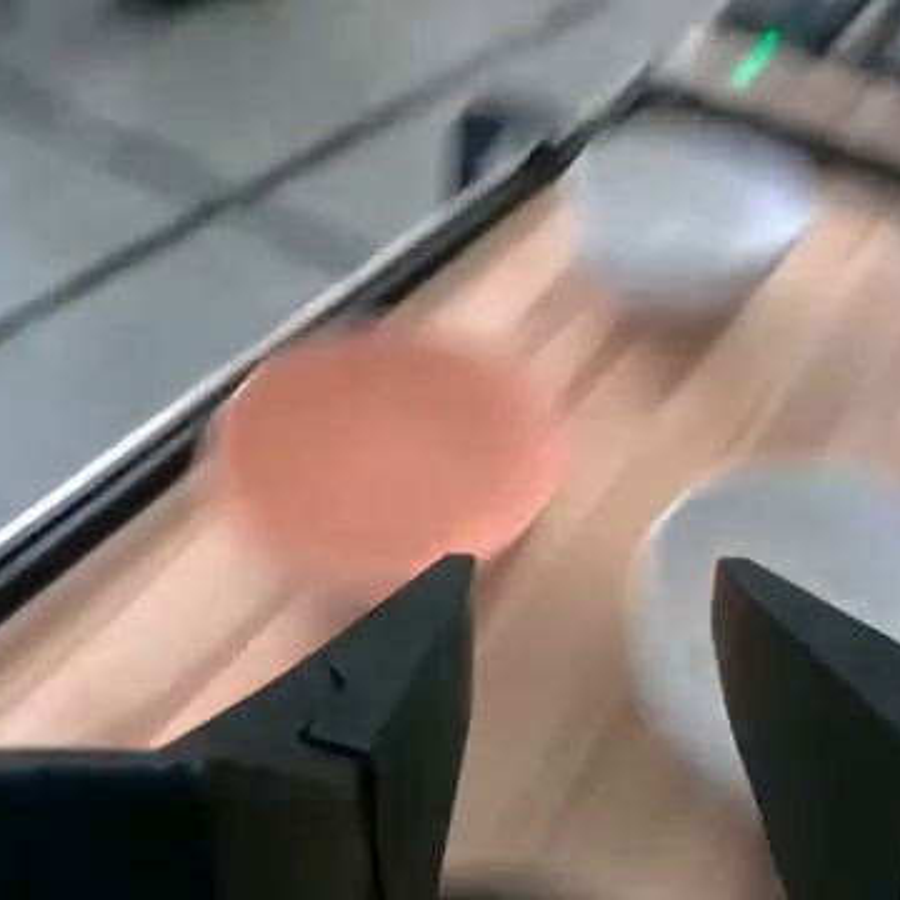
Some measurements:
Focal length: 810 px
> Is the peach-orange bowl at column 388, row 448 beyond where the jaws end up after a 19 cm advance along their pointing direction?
Yes
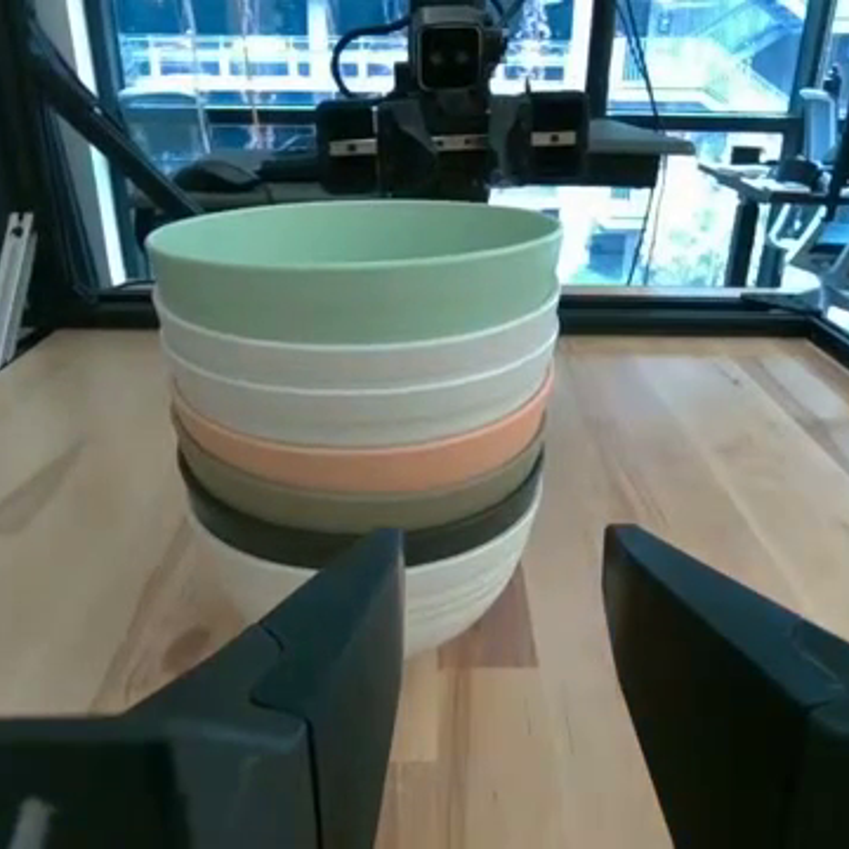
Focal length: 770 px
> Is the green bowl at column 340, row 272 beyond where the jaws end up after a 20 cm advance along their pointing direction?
No
